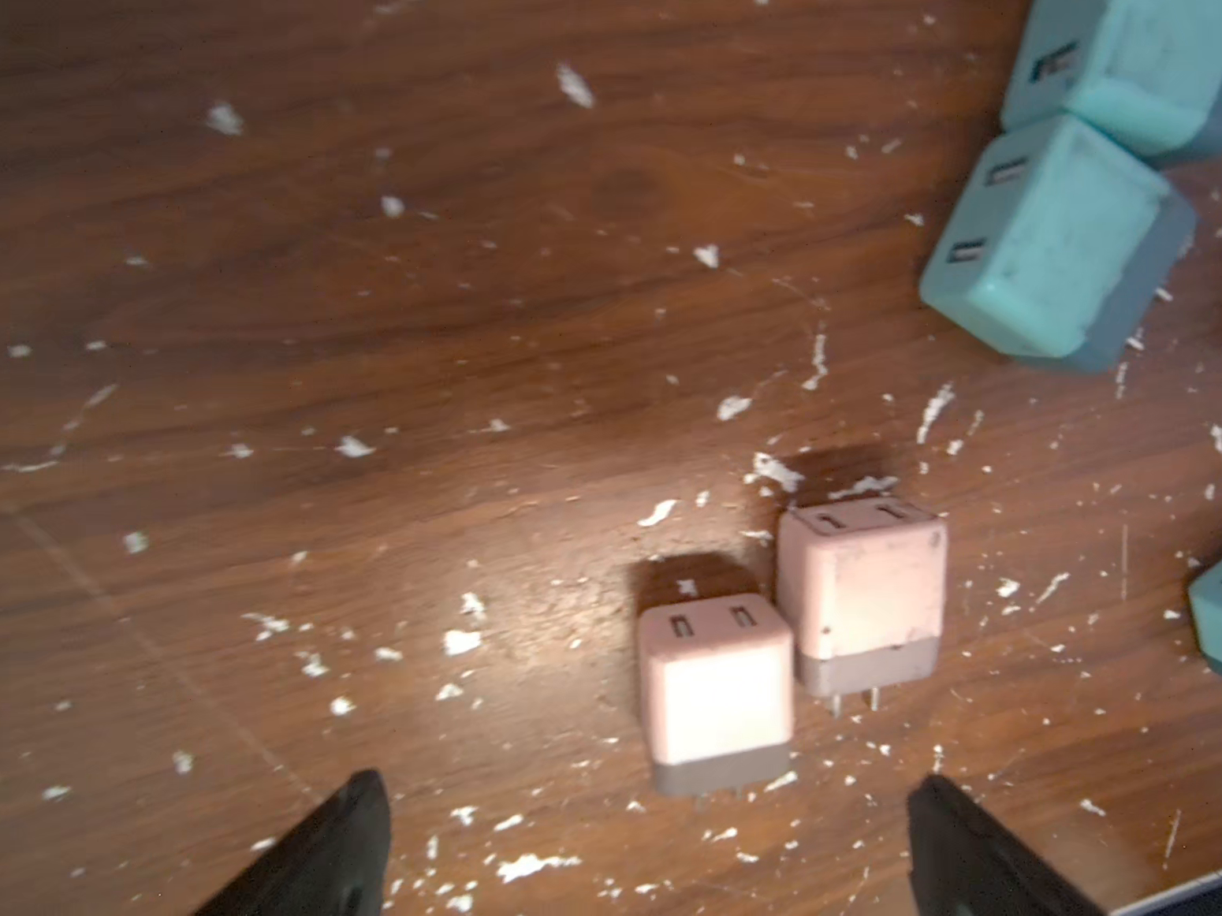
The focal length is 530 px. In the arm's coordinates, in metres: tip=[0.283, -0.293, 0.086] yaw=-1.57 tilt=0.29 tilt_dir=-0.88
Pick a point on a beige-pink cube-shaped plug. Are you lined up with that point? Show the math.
Beige-pink cube-shaped plug: pixel (717, 648)
Going straight down, the gripper lands at: (591, 583)
Gap right in the image ≈ 0.030 m
Gap up in the image ≈ -0.009 m
Image right, in the arm's axes = (cos(yaw), sin(yaw)) = (cos(-1.57), sin(-1.57)) = (0.001, -1.000)
Image up, in the arm's axes = (-sin(yaw), cos(yaw)) = (1.000, 0.001)
Move = gap right × image right + gap up × image up = 0.030 × (0.001, -1.000) + (-0.009) × (1.000, 0.001) = (-0.009, -0.030) m
New position = tip + move = (0.283, -0.293) + (-0.009, -0.030) = (0.274, -0.323) m
Distance to move = √((-0.009)² + (-0.030)²) = 0.031 m
Lined up (within 0.02 m)? 0.031 ≥ 0.02, so no
